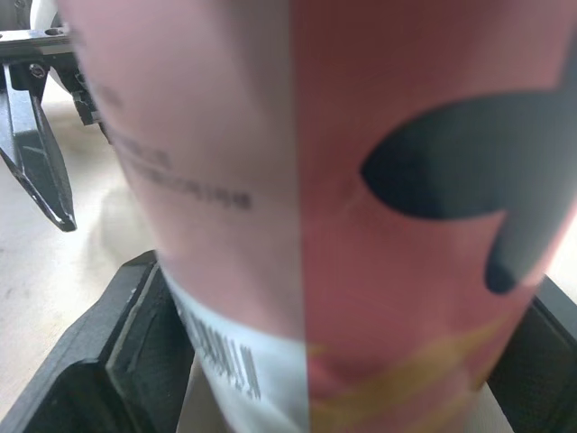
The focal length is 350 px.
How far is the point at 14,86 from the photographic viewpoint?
12.8 cm

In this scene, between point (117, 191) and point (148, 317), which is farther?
point (117, 191)

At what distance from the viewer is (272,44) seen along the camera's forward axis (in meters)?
0.045

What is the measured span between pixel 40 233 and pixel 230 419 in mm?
114

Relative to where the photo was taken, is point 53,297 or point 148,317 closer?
point 148,317

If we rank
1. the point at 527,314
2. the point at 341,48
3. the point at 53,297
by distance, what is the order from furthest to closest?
the point at 53,297 → the point at 527,314 → the point at 341,48

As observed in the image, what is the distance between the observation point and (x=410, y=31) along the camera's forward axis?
0.044 m

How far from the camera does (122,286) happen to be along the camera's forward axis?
66mm

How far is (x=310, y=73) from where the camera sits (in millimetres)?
46

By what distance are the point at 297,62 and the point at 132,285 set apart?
0.050 m

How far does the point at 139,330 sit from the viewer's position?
0.060 m

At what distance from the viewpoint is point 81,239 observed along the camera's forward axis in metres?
0.133

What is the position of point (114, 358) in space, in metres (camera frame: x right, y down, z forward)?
(-0.027, 0.022, 0.054)

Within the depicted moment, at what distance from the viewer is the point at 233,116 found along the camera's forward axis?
5.1 cm

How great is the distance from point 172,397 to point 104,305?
2.2cm

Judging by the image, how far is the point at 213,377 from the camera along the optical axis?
0.065 m

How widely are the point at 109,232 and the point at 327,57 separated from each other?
0.393 ft

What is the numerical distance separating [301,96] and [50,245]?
127mm

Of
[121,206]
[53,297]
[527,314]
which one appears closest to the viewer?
[527,314]

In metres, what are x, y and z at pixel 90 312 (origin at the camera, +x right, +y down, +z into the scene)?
(-0.036, 0.017, 0.062)

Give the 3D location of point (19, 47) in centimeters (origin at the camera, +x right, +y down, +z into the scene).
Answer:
(-9.8, -6.1, 12.6)

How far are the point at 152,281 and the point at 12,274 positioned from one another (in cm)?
8.7

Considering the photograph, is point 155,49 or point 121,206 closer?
point 155,49
